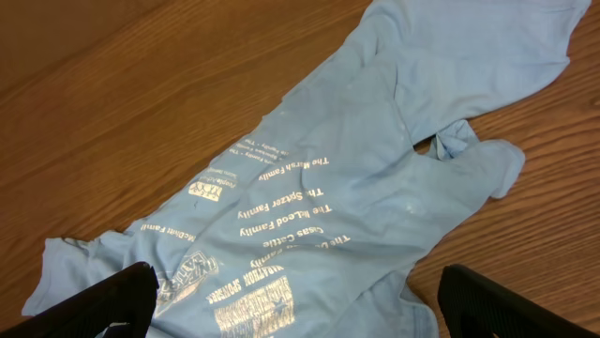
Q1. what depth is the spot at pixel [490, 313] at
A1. roughly 2.8 inches

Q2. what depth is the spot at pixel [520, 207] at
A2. roughly 11.2 inches

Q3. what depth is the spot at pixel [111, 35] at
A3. roughly 18.4 inches

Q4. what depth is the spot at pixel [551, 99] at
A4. roughly 11.7 inches

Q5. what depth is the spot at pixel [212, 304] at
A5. roughly 13.2 inches

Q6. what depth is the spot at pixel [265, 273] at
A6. roughly 13.0 inches

